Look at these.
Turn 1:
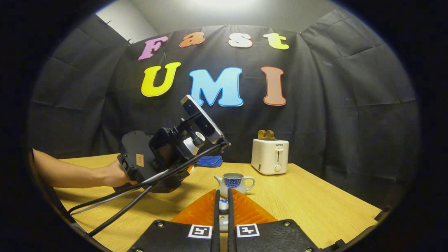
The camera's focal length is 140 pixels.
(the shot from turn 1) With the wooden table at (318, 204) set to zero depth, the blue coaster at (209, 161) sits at 46 cm.
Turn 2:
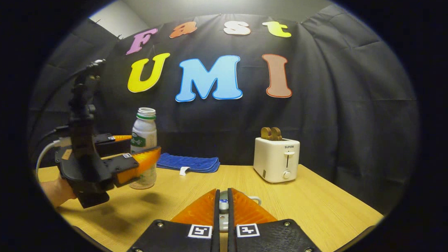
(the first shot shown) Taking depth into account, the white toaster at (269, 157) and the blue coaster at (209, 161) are 32 cm apart.
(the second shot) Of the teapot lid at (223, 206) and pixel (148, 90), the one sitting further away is pixel (148, 90).
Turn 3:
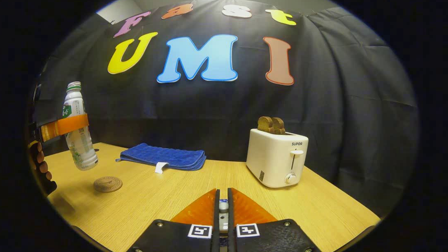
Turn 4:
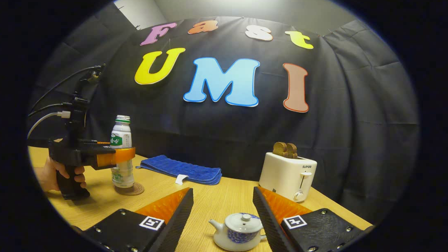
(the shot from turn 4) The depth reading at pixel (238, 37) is 68 cm.
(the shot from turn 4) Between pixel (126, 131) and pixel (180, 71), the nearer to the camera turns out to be pixel (126, 131).
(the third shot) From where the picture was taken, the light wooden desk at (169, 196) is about 24 cm away.
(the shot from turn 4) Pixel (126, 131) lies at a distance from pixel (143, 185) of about 21 cm.
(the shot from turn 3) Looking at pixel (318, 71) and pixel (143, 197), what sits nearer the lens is pixel (143, 197).
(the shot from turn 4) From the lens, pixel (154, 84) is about 62 cm away.
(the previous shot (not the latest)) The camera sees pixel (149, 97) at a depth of 52 cm.
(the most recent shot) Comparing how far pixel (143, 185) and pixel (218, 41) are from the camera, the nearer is pixel (143, 185).
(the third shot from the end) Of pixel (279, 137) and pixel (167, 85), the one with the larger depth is pixel (167, 85).
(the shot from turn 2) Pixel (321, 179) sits 34 cm from the camera.
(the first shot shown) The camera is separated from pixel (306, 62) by 70 cm.
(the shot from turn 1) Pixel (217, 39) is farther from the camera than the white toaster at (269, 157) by 39 cm.
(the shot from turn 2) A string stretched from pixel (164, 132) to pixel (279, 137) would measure 58 cm.
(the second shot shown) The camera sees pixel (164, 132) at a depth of 68 cm.
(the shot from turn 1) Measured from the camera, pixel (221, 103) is 77 cm away.
